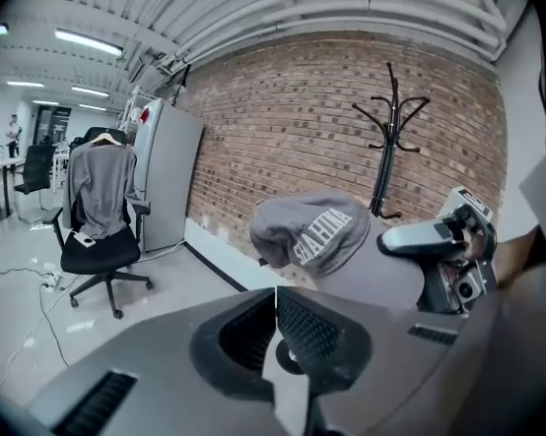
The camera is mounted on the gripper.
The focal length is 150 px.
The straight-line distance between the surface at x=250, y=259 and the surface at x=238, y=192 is 61.0 centimeters.
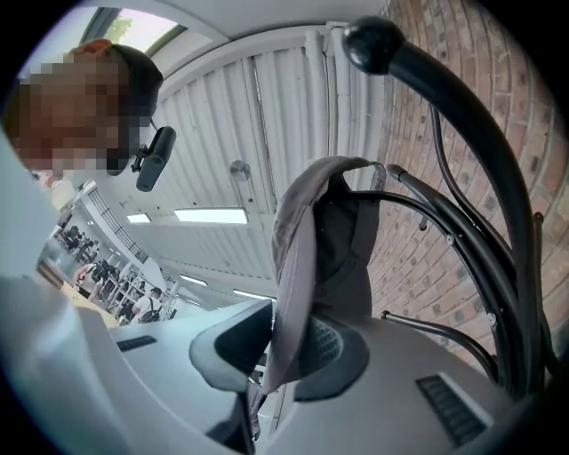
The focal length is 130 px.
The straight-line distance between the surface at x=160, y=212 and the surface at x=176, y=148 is 166.5 centimeters.
